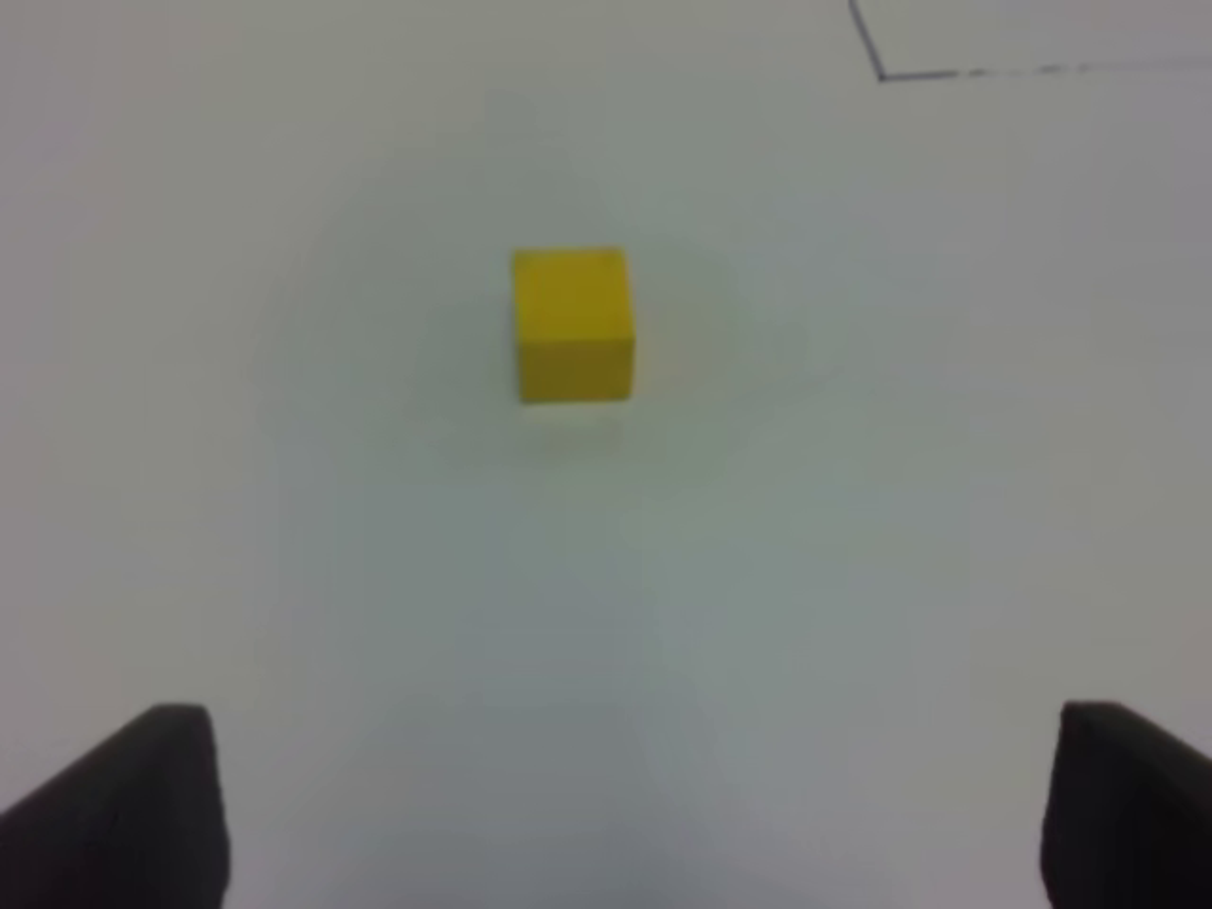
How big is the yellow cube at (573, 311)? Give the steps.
True size ≈ 5.0 cm
Opposite edges: (572, 251), (576, 401)
Apparent size = √((576 - 572)² + (401 - 251)²) = 150 px
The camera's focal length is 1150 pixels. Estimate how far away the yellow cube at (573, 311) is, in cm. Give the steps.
Distance from the camera = focal length · true size / apparent size = 1150 · 5.0 / 150 = 38.3 cm
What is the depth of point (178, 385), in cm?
39.3
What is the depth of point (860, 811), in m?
0.330
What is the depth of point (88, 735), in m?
0.328
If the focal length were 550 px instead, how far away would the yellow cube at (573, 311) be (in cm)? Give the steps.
Distance from the camera = focal length · true size / apparent size = 550 · 5.0 / 150 = 18.3 cm
